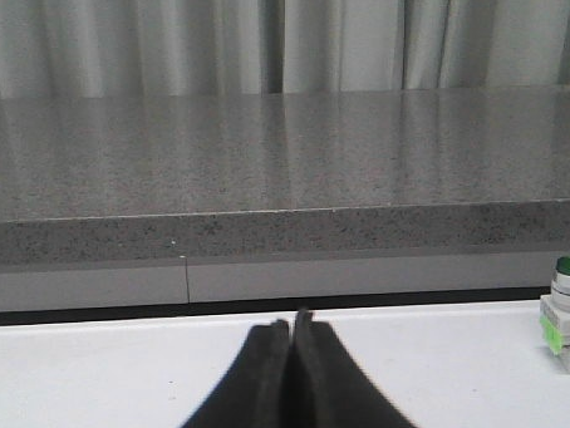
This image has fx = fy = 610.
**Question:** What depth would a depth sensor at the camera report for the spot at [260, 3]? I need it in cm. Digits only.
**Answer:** 105.8

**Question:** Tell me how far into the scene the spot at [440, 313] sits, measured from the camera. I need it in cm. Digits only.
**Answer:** 53.6

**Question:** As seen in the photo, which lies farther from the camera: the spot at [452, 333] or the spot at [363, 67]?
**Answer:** spot at [363, 67]

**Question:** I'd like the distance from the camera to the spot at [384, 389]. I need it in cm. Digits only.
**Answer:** 43.5

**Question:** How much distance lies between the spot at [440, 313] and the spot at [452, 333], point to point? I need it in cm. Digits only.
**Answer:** 3.4

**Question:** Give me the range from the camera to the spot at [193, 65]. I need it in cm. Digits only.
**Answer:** 110.4

